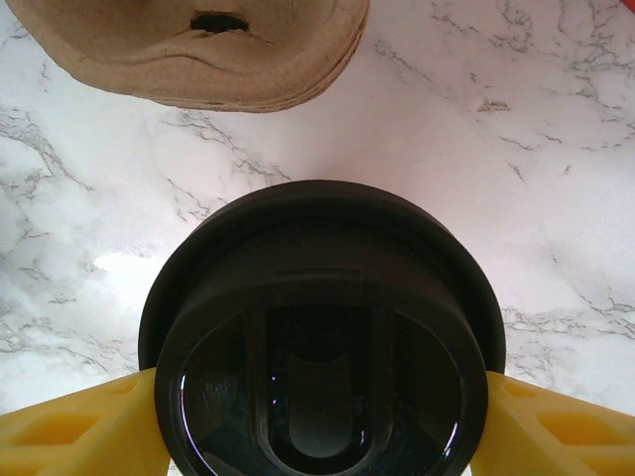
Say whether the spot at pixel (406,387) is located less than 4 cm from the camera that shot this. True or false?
False

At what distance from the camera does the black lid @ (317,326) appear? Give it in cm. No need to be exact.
8

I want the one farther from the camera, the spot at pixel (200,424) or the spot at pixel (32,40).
spot at pixel (32,40)

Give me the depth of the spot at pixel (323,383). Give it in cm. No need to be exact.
8

